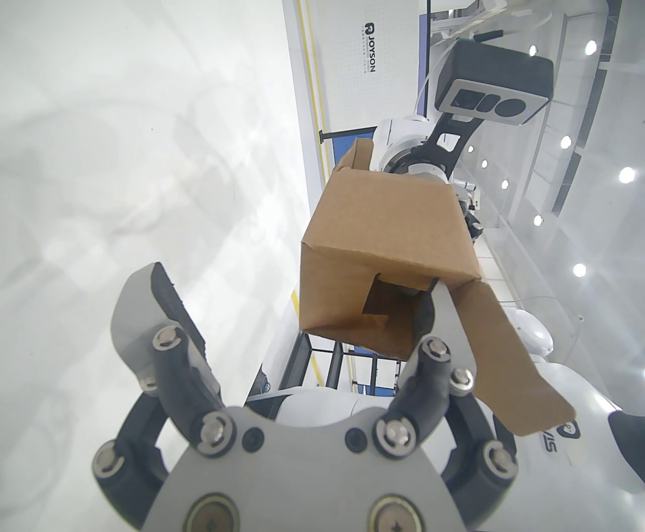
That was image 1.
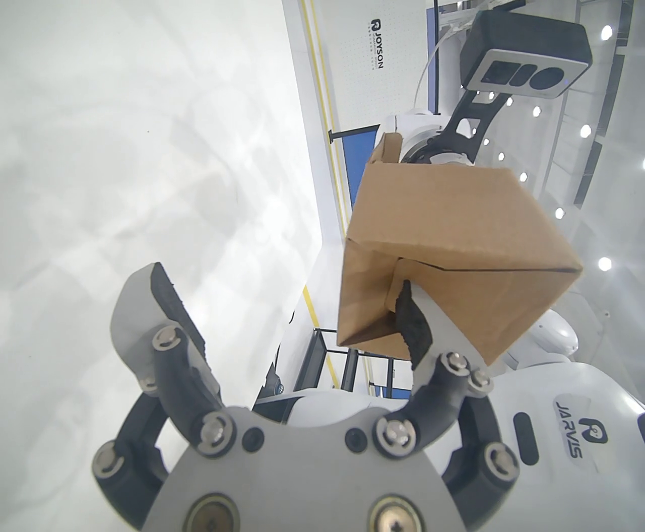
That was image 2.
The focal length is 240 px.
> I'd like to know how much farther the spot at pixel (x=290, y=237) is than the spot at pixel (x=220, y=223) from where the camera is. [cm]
21.9 centimeters.
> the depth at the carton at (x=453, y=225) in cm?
9.3 centimeters.
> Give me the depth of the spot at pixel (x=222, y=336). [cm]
32.7 centimeters.
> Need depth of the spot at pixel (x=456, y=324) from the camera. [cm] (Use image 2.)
11.6 centimeters.
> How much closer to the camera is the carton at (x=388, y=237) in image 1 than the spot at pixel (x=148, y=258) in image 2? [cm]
10.3 centimeters.
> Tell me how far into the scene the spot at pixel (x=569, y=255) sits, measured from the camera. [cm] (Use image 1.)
343.1 centimeters.
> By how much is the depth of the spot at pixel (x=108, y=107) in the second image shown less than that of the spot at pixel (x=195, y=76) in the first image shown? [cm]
7.9 centimeters.
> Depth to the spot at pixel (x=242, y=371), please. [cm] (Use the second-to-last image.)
39.7 centimeters.
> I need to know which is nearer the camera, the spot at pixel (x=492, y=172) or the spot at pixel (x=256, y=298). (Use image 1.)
The spot at pixel (x=256, y=298).
